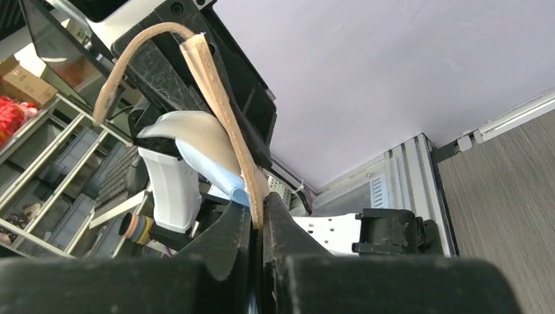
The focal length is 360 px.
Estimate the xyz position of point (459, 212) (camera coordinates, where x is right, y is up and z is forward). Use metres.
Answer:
(0.278, -0.085, 0.552)

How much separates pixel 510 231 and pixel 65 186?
156.68 inches

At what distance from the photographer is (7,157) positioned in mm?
3411

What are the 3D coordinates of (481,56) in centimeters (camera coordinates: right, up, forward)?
(33.7, 16.7, 59.7)

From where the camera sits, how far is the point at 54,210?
135.52 inches

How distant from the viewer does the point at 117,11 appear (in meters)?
0.222

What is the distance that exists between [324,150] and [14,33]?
468.6 centimetres

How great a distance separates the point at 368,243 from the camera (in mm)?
443

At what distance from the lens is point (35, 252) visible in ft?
10.420

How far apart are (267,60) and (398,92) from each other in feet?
0.823

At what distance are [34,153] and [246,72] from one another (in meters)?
4.240

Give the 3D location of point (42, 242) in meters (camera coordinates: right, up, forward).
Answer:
(-2.144, -0.785, 3.146)

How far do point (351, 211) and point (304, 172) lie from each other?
165 mm

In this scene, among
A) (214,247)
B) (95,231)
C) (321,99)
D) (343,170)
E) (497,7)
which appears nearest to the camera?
(214,247)

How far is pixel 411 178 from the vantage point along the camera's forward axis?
670 millimetres

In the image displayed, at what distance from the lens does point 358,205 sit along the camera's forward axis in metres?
0.734

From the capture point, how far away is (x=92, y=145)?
12.970 ft

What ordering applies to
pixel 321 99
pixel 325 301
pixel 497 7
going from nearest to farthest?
1. pixel 325 301
2. pixel 497 7
3. pixel 321 99

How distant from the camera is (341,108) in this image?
0.712m

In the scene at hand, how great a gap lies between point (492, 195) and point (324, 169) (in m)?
0.374

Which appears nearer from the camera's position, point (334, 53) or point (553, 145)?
point (553, 145)

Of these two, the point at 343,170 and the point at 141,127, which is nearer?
the point at 141,127

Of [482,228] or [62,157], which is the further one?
[62,157]
